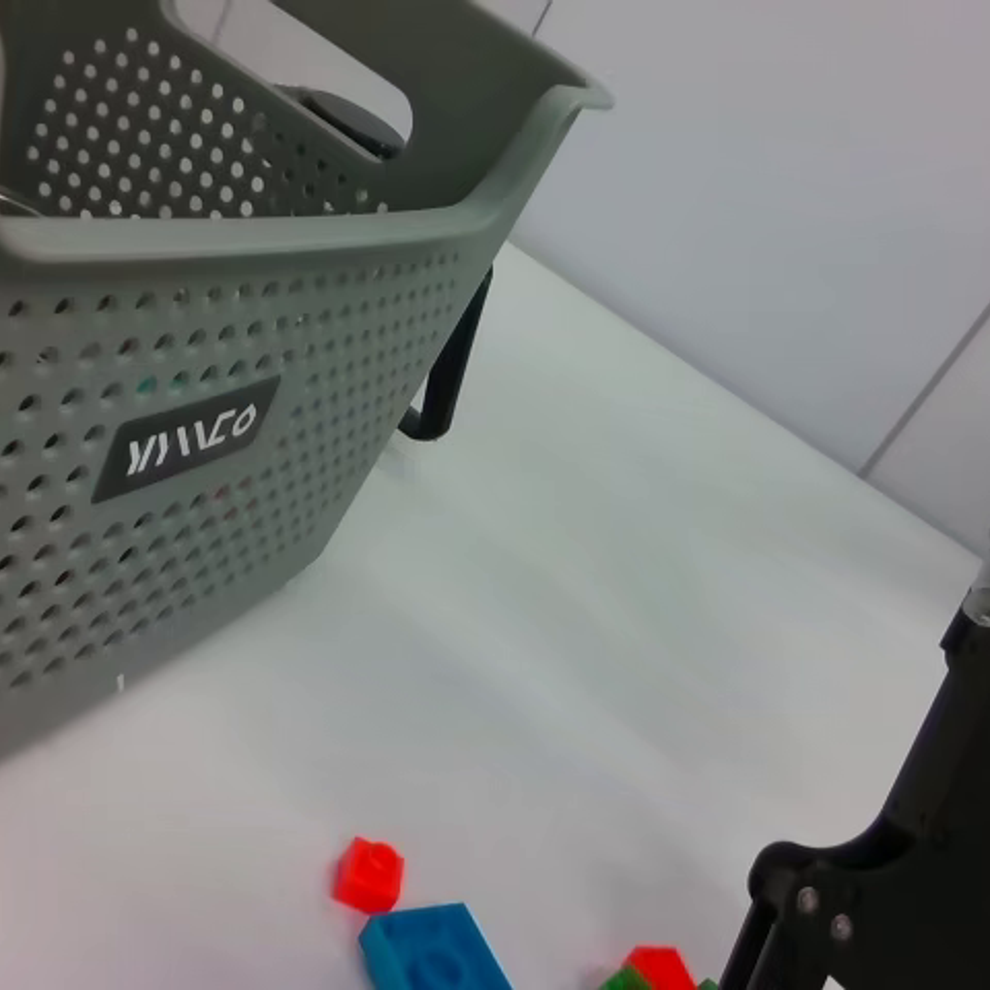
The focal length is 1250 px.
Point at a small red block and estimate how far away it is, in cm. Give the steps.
Position in the image: (368, 877)
Opposite edges: (361, 911), (378, 843)
Size in pixels = sqrt((378 - 361)^2 + (911 - 843)^2) = 70 px
Actual size: about 1.8 cm
Distance from the camera = focal length * actual size / size in pixels = 1250 * 1.8 / 70 = 32.1 cm
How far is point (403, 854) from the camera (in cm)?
35.8
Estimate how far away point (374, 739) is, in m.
0.393
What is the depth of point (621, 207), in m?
0.942
